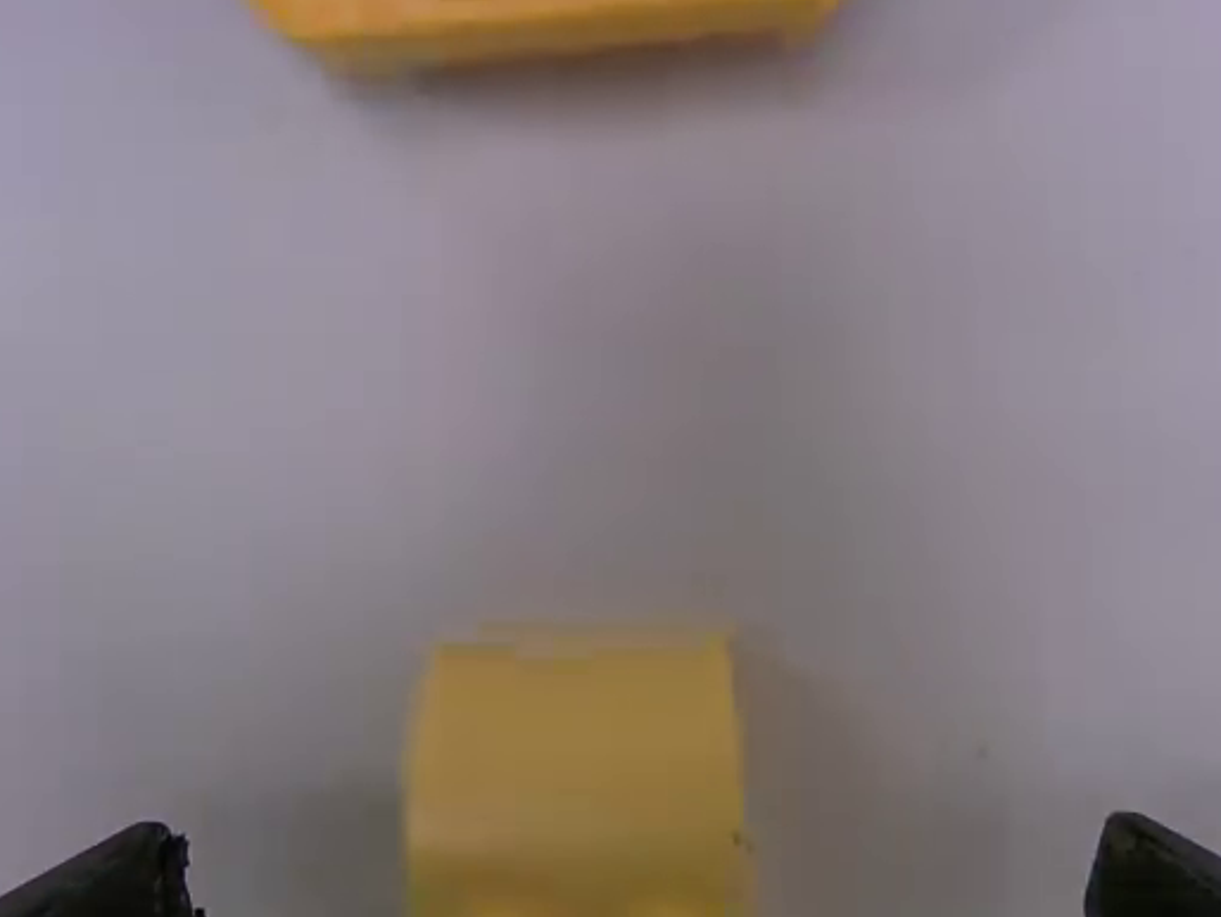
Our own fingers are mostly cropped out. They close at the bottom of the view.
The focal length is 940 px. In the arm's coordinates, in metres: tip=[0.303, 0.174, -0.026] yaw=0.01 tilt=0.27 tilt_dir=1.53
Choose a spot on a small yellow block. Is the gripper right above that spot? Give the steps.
Small yellow block: at (578, 773)
Spot straight below the gripper: (639, 875)
Offset right in the picture ≈ -0.005 m
Offset up in the picture ≈ 0.016 m
Picture right, in the arm's axes = (cos(yaw), sin(yaw)) = (cos(0.01), sin(0.01)) = (1.000, 0.010)
Picture up, in the arm's axes = (-sin(yaw), cos(yaw)) = (-0.010, 1.000)
Move = offset right × picture right + offset up × picture up = -0.005 × (1.000, 0.010) + 0.016 × (-0.010, 1.000) = (-0.005, 0.016) m
New position = tip + move = (0.303, 0.174) + (-0.005, 0.016) = (0.298, 0.190) m
Distance to move = √((-0.005)² + 0.016²) = 0.017 m
Lined up (within 0.02 m)? 0.017 < 0.02, so yes
